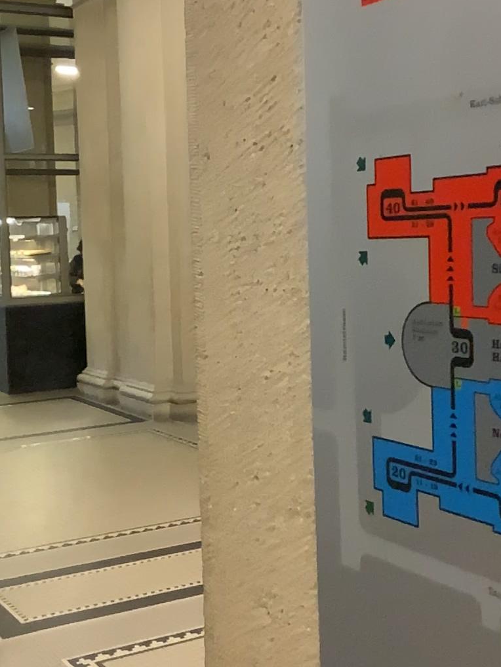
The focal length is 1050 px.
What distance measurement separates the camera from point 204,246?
0.93 meters

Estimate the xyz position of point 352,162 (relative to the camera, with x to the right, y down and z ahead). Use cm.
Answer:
(7, -12, 73)

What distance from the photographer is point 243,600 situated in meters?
0.93

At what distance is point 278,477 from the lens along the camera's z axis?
2.84 feet

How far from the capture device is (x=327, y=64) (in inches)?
29.3

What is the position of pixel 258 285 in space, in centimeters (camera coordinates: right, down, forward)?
(1, -4, 87)

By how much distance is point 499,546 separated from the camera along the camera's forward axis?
0.64 m

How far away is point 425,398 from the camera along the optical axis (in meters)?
0.68

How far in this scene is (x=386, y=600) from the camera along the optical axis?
740 mm

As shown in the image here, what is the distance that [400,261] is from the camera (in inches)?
27.3

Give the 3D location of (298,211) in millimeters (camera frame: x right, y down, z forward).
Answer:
(36, -93, 803)

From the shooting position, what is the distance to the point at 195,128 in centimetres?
93
